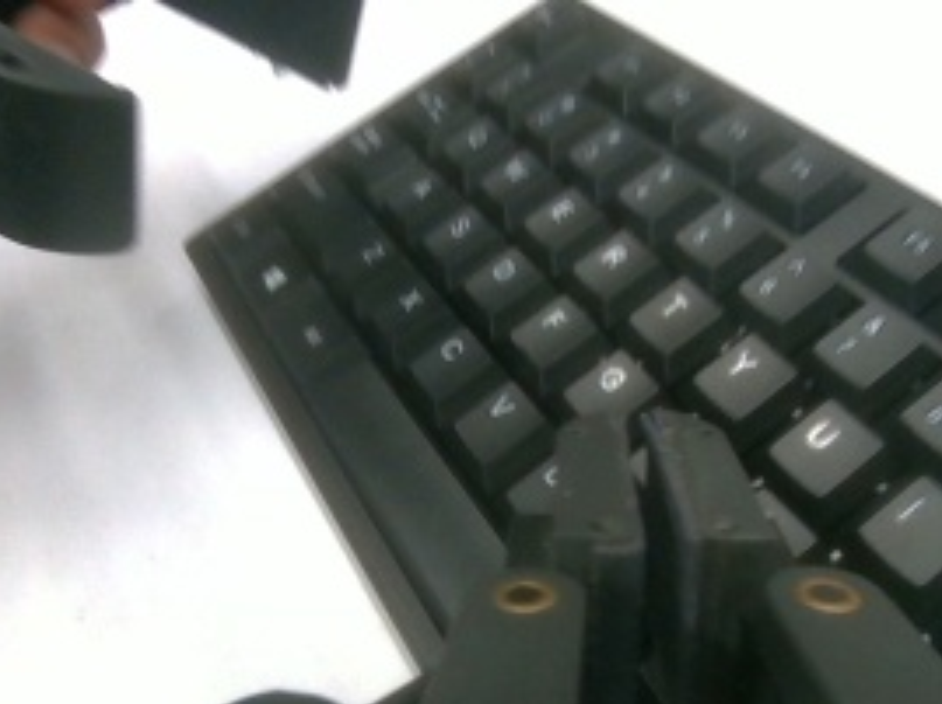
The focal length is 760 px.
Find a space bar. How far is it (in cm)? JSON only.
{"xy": [435, 530], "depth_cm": 13.5}
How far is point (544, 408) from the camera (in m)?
0.14
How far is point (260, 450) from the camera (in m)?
0.18
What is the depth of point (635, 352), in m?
0.15
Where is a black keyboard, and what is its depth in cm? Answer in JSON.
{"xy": [579, 243], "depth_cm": 16.0}
